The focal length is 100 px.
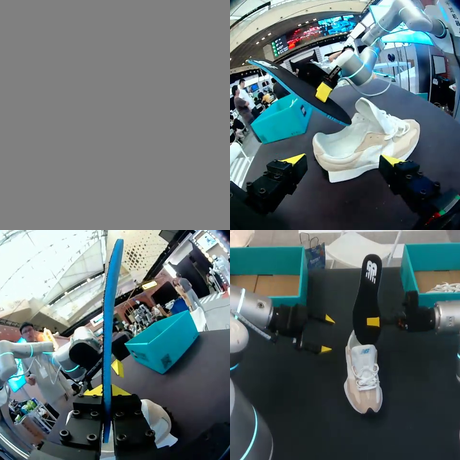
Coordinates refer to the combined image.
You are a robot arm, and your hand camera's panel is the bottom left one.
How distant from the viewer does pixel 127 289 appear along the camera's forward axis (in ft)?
22.335

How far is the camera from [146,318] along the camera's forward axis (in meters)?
4.462

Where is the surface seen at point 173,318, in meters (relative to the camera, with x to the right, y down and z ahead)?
(0.343, -0.154, 0.508)

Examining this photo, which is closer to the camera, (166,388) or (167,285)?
(166,388)

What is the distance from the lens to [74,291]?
535.9 centimetres

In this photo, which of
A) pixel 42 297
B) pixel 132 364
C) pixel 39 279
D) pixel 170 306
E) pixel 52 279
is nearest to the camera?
pixel 132 364

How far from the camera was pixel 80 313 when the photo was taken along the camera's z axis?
6911 millimetres

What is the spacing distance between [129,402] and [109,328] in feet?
0.203

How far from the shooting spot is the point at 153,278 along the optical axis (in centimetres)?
552.7

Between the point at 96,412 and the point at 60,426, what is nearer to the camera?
the point at 96,412

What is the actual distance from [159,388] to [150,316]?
4385 mm

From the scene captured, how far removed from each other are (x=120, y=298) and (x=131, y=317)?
1743mm

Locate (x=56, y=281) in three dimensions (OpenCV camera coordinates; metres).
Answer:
(-3.027, -3.458, 3.947)

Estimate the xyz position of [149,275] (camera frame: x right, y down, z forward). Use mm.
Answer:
(2420, -4714, 5424)

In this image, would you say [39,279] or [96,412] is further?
[39,279]

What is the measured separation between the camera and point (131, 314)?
6999mm

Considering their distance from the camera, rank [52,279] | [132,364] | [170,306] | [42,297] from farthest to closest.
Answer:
[42,297], [52,279], [170,306], [132,364]

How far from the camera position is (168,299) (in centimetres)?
524.9

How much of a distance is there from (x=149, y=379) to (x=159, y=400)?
0.470ft

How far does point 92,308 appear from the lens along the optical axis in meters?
7.223

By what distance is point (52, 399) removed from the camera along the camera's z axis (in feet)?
2.582

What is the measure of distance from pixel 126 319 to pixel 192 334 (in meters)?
7.066

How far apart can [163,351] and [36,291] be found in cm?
591.2
